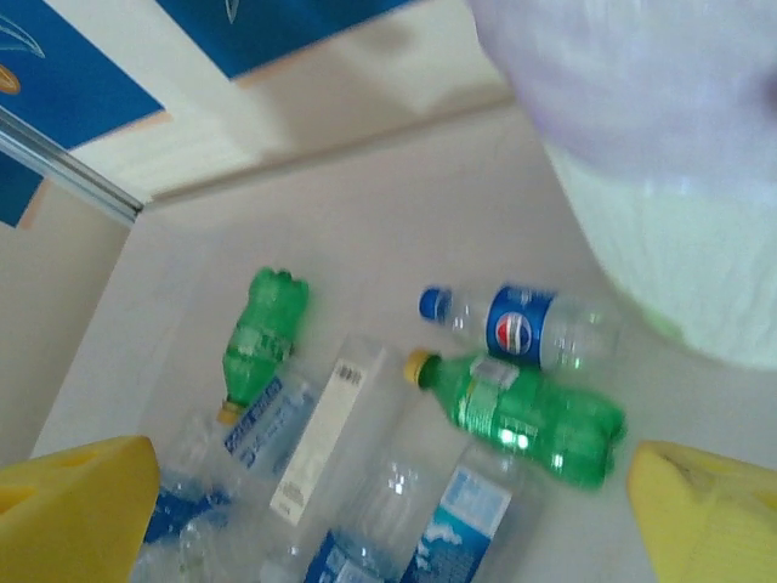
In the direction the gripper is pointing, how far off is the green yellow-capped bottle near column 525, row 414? 0.168 m.
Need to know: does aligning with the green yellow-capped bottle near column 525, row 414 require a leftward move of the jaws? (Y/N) N.
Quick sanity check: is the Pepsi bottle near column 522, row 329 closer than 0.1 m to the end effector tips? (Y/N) N.
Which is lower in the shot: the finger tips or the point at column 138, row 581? The point at column 138, row 581.
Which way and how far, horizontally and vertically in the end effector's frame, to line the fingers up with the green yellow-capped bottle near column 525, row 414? 0.086 m right and 0.134 m down.
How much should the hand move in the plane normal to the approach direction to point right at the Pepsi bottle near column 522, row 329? 0.091 m right and 0.101 m down.
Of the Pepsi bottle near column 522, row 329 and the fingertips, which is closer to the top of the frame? The Pepsi bottle near column 522, row 329.
